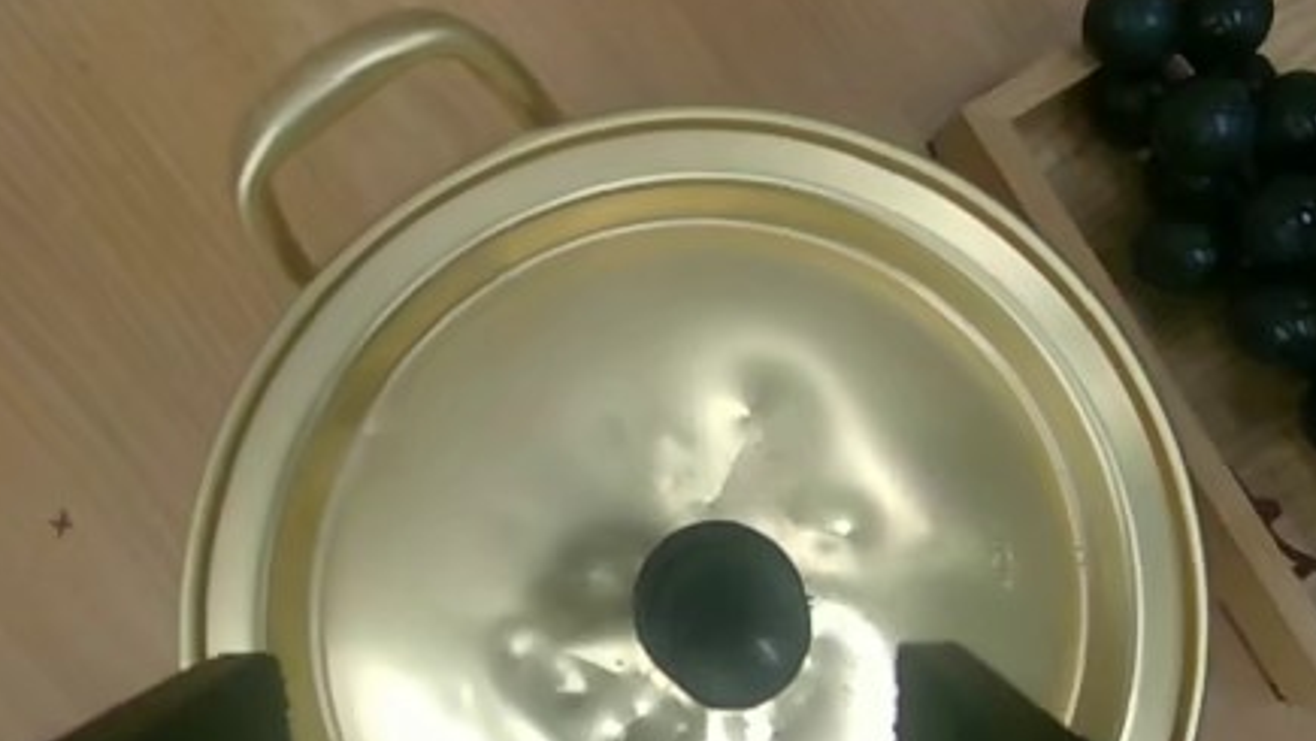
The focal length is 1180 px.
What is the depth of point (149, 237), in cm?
26.5
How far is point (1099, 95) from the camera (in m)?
0.266
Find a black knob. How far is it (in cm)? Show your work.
Location: (718, 597)
Edges: (658, 545), (790, 678)
Size in pixels = sqrt((790 - 658)^2 + (678 - 545)^2) = 187 px
True size ≈ 2.8 cm
Distance from the camera = focal length * true size / size in pixels = 1180 * 2.8 / 187 = 17.7 cm
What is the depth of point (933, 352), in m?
0.209
